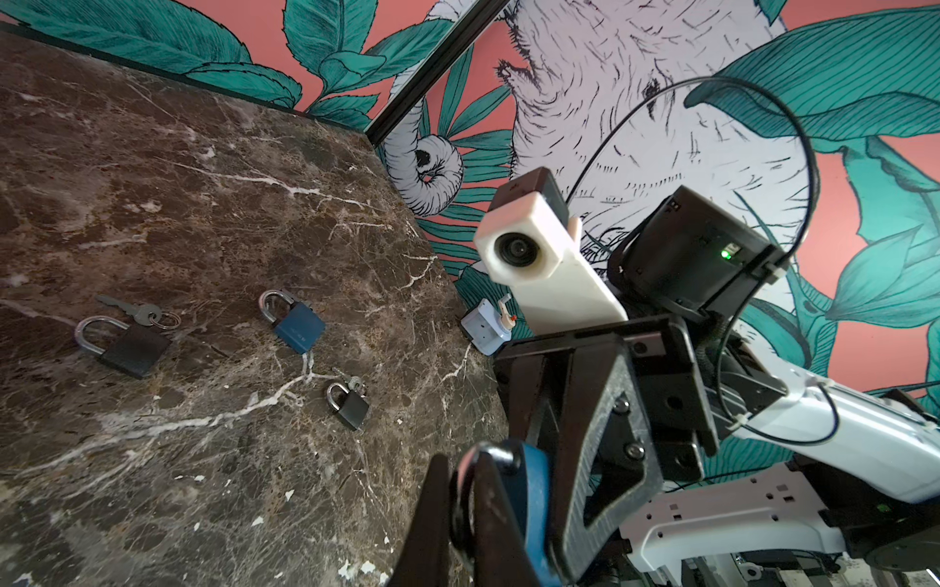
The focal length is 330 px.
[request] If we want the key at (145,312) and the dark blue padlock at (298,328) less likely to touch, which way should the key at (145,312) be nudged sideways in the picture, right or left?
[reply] left
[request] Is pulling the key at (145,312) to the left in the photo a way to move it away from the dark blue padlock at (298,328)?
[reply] yes
